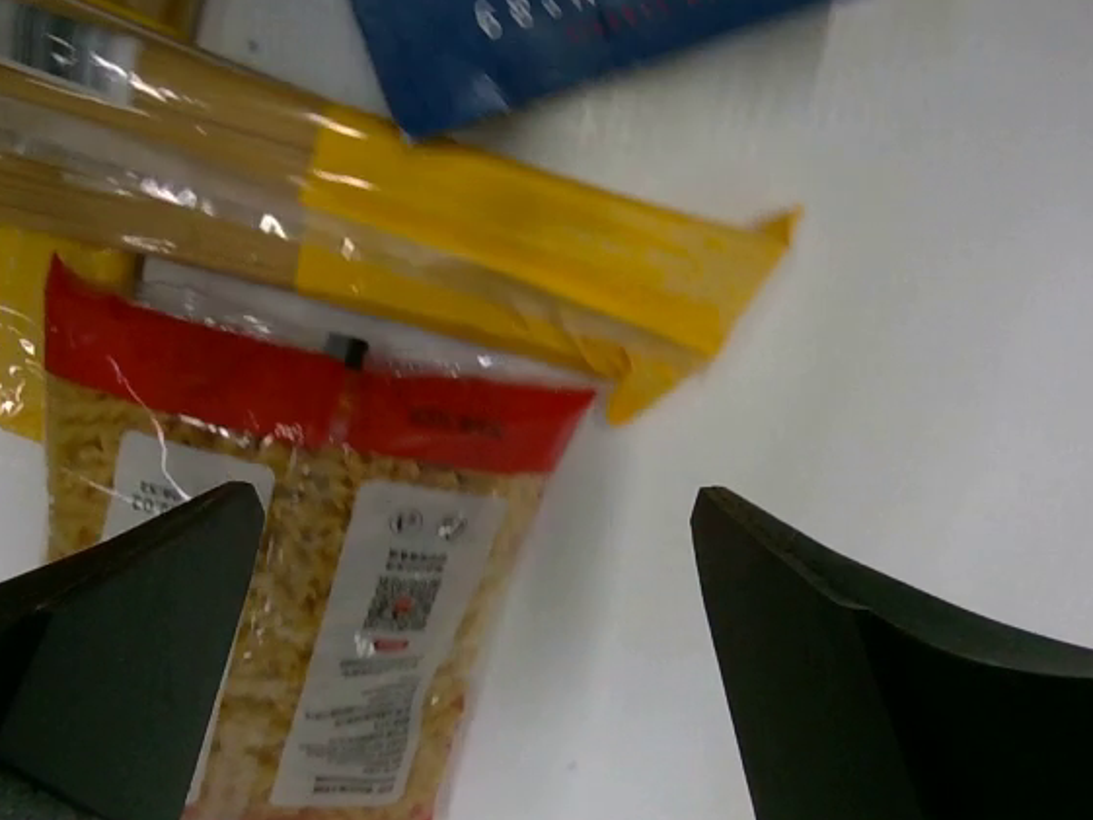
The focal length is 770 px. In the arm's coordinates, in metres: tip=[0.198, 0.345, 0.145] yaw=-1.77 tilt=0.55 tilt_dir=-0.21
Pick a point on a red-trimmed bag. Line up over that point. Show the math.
Red-trimmed bag: pixel (400, 482)
Where the gripper would land: (486, 350)
Gap right in the image ≈ -0.028 m
Gap up in the image ≈ -0.035 m
Image right, in the arm's axes = (cos(yaw), sin(yaw)) = (cos(-1.77), sin(-1.77)) = (-0.198, -0.980)
Image up, in the arm's axes = (-sin(yaw), cos(yaw)) = (0.980, -0.198)
Move = gap right × image right + gap up × image up = -0.028 × (-0.198, -0.980) + (-0.035) × (0.980, -0.198) = (-0.029, 0.034) m
New position = tip + move = (0.198, 0.345) + (-0.029, 0.034) = (0.169, 0.379) m
Distance to move = √((-0.029)² + 0.034²) = 0.045 m
Already lined up (within 0.02 m)? 0.045 ≥ 0.02, so no
